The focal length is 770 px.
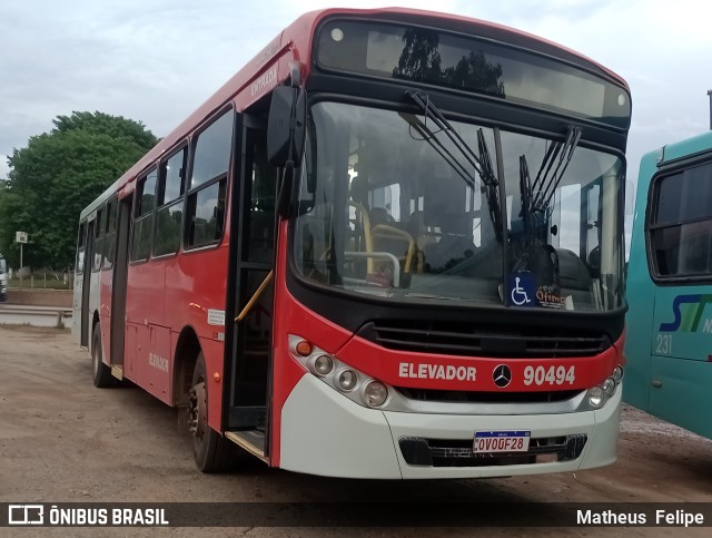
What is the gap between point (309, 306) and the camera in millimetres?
4516

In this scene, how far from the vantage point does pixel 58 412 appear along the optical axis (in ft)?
30.2

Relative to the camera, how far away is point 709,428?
6695 mm

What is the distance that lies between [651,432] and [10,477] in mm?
7400

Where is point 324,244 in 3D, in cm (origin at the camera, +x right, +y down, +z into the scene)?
(-19, -15, 459)

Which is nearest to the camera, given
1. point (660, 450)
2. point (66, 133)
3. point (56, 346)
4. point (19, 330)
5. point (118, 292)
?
point (660, 450)

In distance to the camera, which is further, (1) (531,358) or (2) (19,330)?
(2) (19,330)

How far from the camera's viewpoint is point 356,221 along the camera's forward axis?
461 centimetres

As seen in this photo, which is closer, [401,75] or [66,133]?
[401,75]

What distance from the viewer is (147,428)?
27.7 feet

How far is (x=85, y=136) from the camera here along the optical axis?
4406cm

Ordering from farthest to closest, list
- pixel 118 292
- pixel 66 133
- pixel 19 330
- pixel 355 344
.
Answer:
pixel 66 133 > pixel 19 330 > pixel 118 292 > pixel 355 344

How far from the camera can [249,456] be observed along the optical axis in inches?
272

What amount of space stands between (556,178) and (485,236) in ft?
2.51

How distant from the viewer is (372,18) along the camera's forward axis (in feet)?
15.9

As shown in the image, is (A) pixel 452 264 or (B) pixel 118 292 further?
(B) pixel 118 292

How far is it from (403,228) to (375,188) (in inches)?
11.8

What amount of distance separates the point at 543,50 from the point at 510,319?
1.96 m

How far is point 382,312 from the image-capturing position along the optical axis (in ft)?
14.6

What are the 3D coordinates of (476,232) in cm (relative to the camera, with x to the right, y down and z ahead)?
(75, -23, 479)

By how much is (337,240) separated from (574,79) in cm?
218

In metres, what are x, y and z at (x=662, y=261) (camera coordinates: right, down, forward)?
(3.01, -0.08, 7.55)

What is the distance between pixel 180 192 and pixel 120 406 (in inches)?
155
